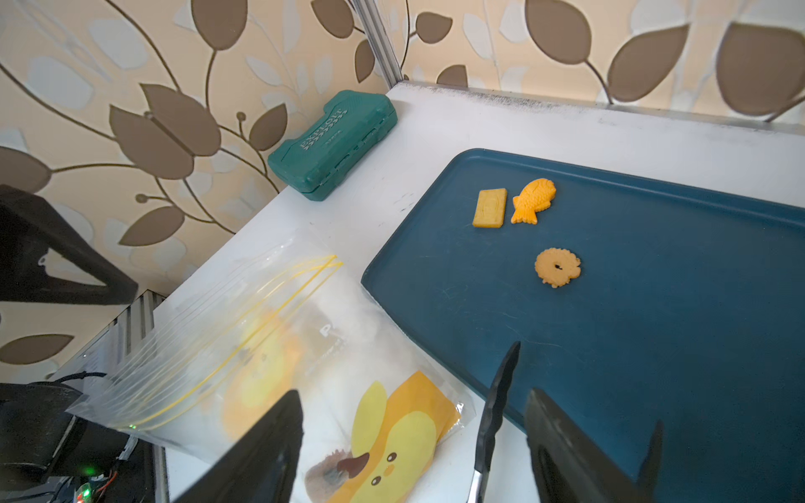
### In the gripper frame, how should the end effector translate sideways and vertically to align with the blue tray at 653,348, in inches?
right: 7.6 and down: 3.2

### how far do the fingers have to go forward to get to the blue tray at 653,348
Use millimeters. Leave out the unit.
107

